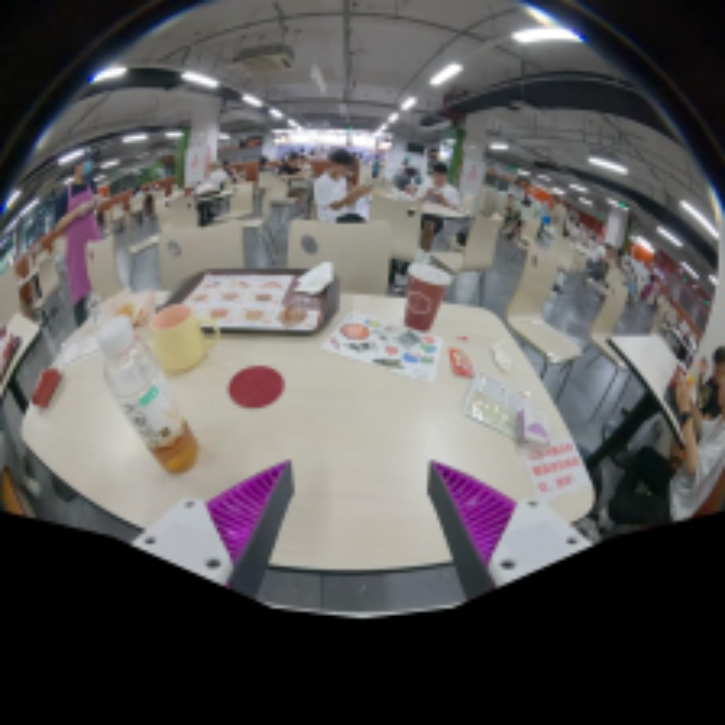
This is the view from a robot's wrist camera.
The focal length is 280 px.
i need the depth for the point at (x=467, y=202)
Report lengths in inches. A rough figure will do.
189
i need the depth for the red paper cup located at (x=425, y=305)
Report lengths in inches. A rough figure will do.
22
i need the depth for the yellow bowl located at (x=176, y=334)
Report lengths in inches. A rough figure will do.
15
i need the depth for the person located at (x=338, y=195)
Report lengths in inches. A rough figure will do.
92
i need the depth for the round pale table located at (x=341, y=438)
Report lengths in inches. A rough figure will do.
15
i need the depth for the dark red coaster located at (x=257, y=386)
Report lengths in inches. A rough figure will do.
17
